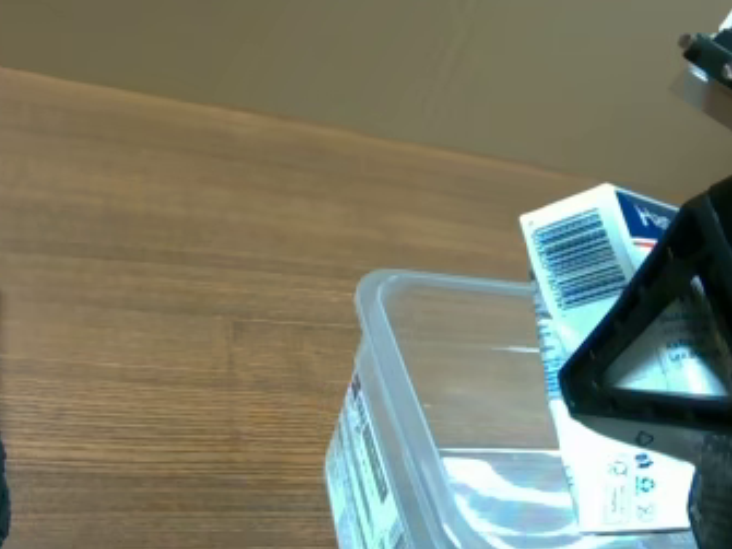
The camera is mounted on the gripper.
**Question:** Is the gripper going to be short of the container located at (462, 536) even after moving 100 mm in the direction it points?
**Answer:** no

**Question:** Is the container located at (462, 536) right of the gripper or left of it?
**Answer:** right

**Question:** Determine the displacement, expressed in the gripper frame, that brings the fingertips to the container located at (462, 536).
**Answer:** 29 mm right; 83 mm down; 58 mm forward

